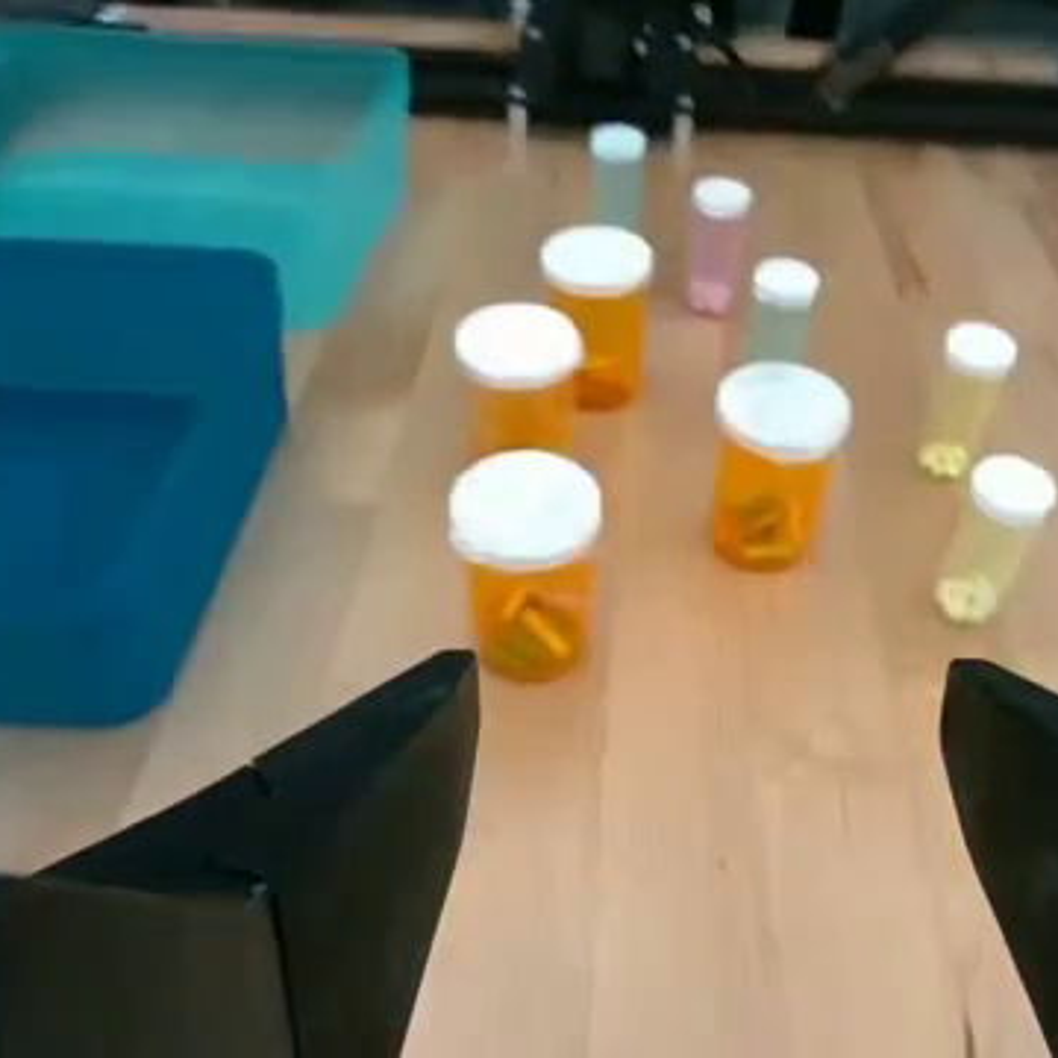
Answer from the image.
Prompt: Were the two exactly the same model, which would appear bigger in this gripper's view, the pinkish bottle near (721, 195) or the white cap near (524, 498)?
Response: the white cap

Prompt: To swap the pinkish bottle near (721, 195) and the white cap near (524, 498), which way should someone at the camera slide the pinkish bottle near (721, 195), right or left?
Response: left

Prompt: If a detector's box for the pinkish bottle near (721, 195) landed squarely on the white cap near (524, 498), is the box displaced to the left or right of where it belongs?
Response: left

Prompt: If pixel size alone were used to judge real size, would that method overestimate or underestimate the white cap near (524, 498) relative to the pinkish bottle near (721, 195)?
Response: overestimate

